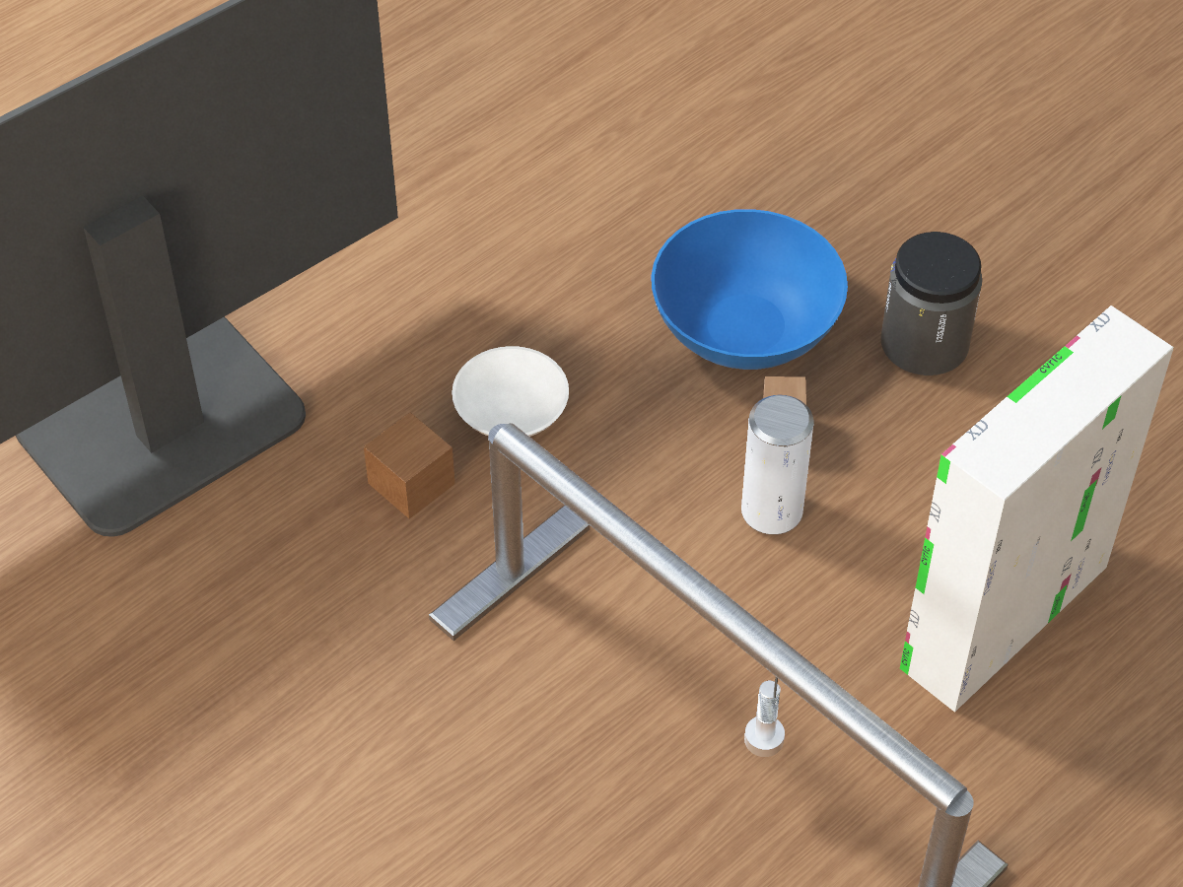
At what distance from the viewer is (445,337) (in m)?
2.16

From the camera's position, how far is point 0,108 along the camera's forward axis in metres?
2.34

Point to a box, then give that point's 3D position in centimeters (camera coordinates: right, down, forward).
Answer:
(1031, 506), at (32.5, 4.6, 174.2)

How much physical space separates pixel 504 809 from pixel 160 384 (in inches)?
18.74

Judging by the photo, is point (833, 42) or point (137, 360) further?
point (833, 42)

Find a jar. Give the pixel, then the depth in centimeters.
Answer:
(932, 304), 205.5 centimeters

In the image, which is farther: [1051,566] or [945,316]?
[945,316]

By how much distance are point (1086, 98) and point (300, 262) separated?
2.684 ft

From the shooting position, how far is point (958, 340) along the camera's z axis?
6.881 feet

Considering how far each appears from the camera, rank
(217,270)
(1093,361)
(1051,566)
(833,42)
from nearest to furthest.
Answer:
(1093,361) < (1051,566) < (217,270) < (833,42)

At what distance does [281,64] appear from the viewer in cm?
189.5

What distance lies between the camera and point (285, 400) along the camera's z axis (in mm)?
2104

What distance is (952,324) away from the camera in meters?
2.07

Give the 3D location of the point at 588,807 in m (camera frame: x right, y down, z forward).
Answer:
(-0.003, 0.288, 1.867)

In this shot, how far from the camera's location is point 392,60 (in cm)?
238.2

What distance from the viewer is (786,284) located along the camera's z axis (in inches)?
85.94

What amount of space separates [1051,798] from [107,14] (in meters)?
1.25

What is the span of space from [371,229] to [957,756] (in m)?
0.69

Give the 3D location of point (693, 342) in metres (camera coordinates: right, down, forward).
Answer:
(0.090, -0.089, 2.076)
